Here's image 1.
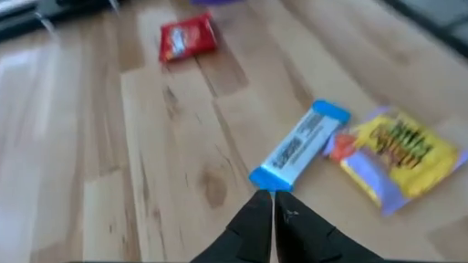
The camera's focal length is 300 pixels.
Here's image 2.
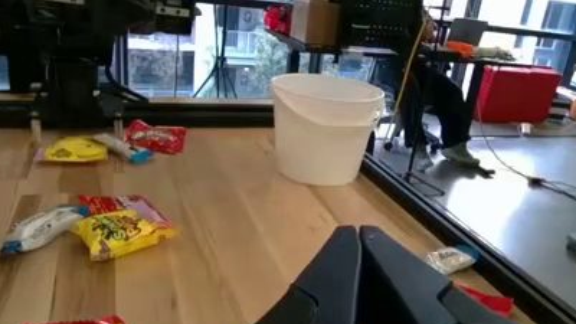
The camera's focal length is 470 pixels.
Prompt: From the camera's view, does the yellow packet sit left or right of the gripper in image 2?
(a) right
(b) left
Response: b

